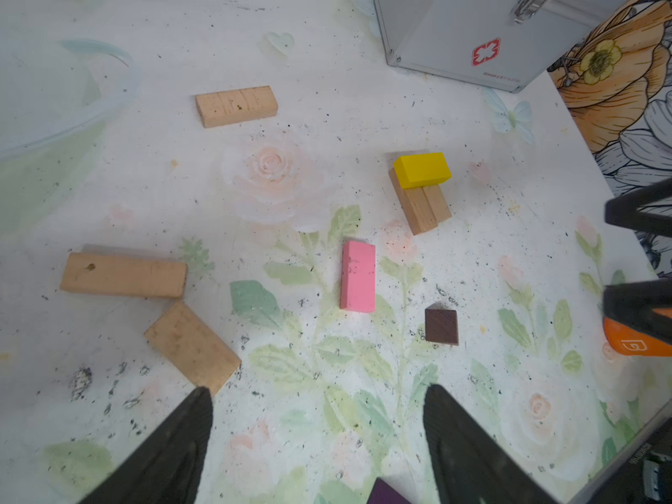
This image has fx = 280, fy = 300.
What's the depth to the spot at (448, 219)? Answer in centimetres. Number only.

34.6

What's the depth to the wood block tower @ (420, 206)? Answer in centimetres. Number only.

31.5

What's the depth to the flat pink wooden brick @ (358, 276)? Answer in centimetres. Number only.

26.4

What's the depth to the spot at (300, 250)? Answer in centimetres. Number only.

26.5

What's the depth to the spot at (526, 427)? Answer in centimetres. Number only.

30.8

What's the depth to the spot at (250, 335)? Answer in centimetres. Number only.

22.9

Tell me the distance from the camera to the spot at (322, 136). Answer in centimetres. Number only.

31.0

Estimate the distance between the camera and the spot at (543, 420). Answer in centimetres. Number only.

31.9

